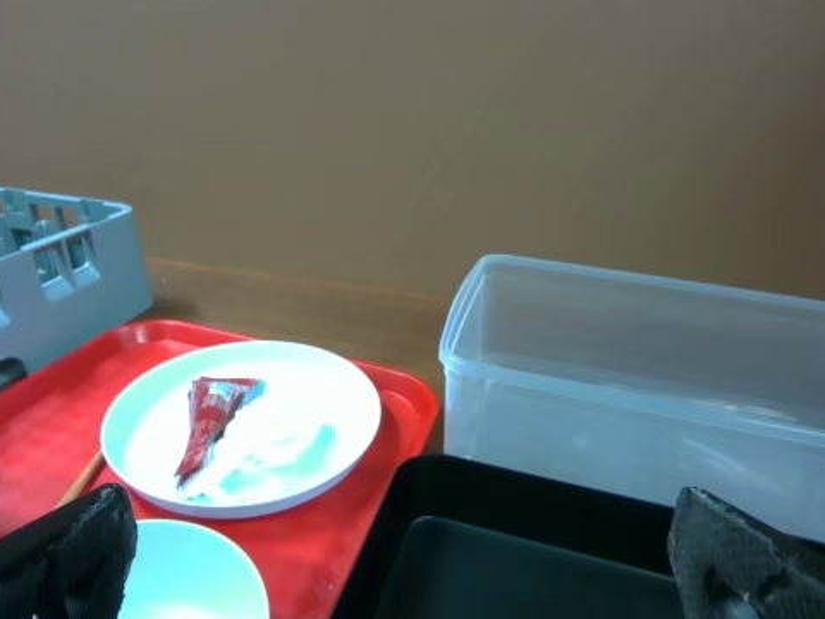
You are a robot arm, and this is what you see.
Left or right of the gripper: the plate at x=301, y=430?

For the plate at x=301, y=430, it's left.

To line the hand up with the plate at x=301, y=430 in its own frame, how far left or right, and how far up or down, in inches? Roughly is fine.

Move 3 in left and 7 in down.

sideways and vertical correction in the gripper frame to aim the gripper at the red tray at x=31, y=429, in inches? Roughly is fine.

Move 10 in left and 6 in down.

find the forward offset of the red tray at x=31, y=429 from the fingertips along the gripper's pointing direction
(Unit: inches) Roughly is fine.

Still 9 in.

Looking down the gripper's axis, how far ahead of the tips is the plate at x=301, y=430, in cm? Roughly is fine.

Still 25 cm.

